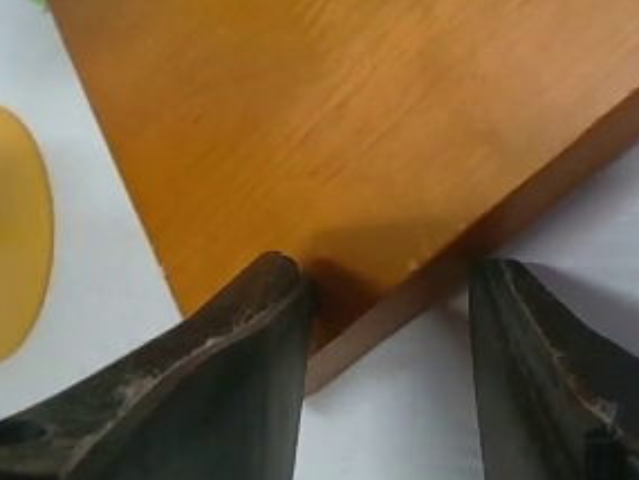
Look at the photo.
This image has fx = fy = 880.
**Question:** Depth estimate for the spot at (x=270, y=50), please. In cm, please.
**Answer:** About 15.9 centimeters.

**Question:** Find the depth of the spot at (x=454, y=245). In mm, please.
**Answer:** About 140 millimeters.

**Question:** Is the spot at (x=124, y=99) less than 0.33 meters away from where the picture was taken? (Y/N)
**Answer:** Y.

